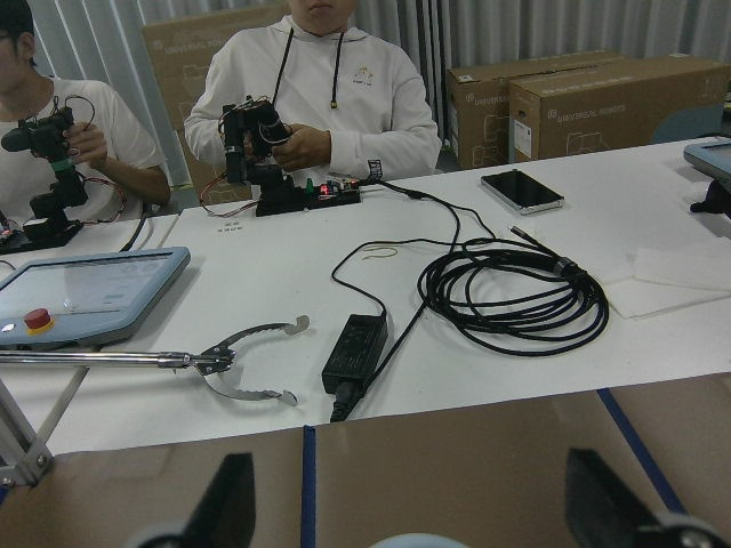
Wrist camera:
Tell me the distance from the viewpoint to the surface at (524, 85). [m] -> 2.533m
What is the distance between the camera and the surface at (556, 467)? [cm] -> 37.3cm
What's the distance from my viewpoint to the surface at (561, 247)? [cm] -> 76.3cm
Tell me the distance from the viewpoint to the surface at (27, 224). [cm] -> 98.4cm
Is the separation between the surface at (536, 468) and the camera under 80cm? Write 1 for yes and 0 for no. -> 1
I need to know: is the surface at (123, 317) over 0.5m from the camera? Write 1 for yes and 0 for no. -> 1
